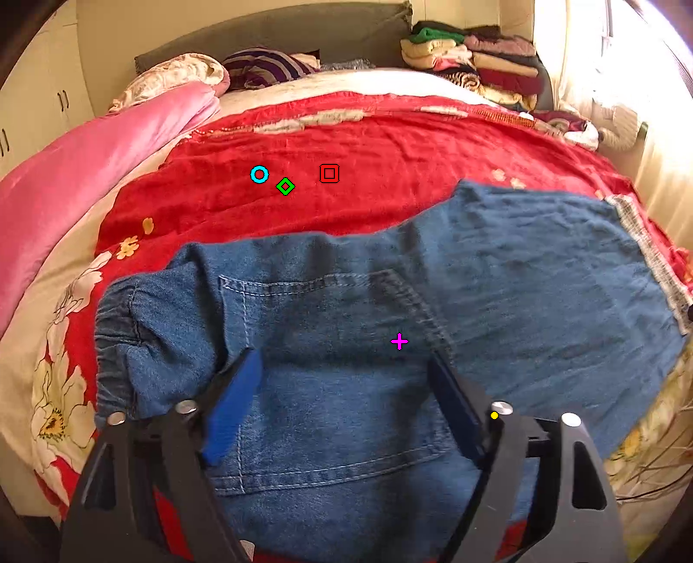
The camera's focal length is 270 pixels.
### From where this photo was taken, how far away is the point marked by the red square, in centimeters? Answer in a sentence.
Seen from the camera, the point marked by the red square lies at a depth of 24.6 centimeters.

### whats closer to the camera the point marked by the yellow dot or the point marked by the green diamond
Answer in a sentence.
Checking the point marked by the yellow dot against the point marked by the green diamond, the one with less depth is the point marked by the yellow dot.

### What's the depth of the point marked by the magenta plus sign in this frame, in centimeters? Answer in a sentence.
Along the camera's viewing axis, the point marked by the magenta plus sign is 12.1 centimeters out.

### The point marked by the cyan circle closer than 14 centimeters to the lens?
No.

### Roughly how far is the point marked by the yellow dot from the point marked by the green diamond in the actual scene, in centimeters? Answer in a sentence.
The straight-line distance between the point marked by the yellow dot and the point marked by the green diamond is 23.6 centimeters.

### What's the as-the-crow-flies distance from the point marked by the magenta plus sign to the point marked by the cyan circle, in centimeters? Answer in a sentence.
The actual distance between the point marked by the magenta plus sign and the point marked by the cyan circle is close to 22.2 centimeters.

